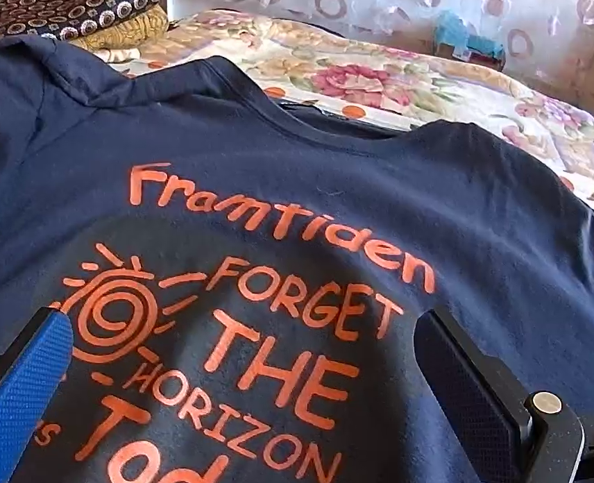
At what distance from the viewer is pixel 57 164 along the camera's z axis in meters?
0.310

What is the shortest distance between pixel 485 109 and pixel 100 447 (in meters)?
1.183

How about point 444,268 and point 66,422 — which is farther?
point 444,268

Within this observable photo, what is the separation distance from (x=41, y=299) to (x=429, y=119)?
0.961 metres

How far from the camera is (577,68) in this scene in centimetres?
153.8

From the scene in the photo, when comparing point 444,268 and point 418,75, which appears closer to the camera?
point 444,268

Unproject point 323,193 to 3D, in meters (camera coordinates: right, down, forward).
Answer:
(0.021, -0.037, 0.339)

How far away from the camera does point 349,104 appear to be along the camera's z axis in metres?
1.004

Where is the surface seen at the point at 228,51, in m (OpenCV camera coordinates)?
(-0.185, -0.532, 1.114)

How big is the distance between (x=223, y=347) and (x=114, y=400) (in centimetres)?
6.7

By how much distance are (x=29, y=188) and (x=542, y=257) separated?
16.52 inches

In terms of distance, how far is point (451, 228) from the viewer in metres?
0.316

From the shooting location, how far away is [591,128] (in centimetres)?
111.6

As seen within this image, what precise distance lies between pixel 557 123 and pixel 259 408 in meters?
1.277

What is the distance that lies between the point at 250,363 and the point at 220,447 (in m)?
0.052

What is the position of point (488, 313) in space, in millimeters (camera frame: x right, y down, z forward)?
(133, 52, 275)

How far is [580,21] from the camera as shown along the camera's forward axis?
1.400 metres

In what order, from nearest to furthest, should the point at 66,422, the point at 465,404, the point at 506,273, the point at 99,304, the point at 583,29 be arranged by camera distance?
the point at 465,404
the point at 66,422
the point at 99,304
the point at 506,273
the point at 583,29

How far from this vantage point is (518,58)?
1.632 metres

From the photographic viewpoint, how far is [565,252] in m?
0.324

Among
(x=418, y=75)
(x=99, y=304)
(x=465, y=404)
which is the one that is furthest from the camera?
(x=418, y=75)

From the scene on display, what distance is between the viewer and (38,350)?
8.5 centimetres

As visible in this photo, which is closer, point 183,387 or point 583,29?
point 183,387
